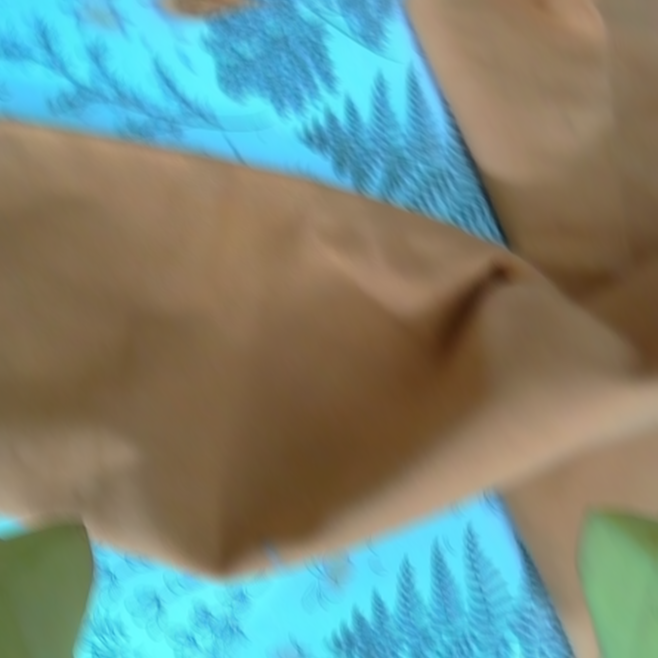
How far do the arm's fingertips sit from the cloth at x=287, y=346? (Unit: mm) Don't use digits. one hundred fifty-two millimetres
